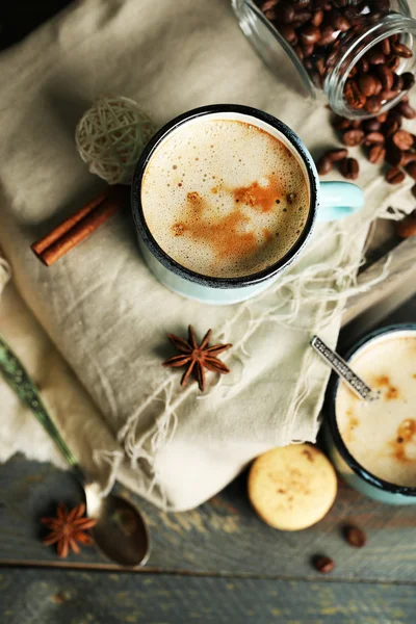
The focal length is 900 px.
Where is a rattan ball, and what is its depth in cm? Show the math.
Pixel: (113, 137)
Edge pixels: (105, 179), (121, 97)
Size in the image = sqrt((121 - 105)^2 + (179 - 97)^2) = 84 px
Physical size: about 4.0 cm
Depth = focal length * physical size / size in the image = 900 * 4.0 / 84 = 42.9 cm
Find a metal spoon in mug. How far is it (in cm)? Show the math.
Pixel: (343, 370)
Edge pixels: (312, 339), (375, 399)
Size in the image = sqrt((375 - 312)^2 + (399 - 339)^2) = 87 px
Physical size: about 4.5 cm
Depth = focal length * physical size / size in the image = 900 * 4.5 / 87 = 46.6 cm
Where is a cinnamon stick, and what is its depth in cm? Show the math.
Pixel: (78, 226)
Edge pixels: (39, 258), (123, 189)
Size in the image = sqrt((123 - 39)^2 + (258 - 189)^2) = 109 px
Physical size: about 5.4 cm
Depth = focal length * physical size / size in the image = 900 * 5.4 / 109 = 44.6 cm
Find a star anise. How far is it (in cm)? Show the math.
Pixel: (197, 357)
Edge pixels: (167, 337), (229, 369)
Size in the image = sqrt((229 - 167)^2 + (369 - 337)^2) = 70 px
Physical size: about 3.4 cm
Depth = focal length * physical size / size in the image = 900 * 3.4 / 70 = 43.7 cm
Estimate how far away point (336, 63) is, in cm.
43.9
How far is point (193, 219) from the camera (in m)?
0.42
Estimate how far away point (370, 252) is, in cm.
48.8
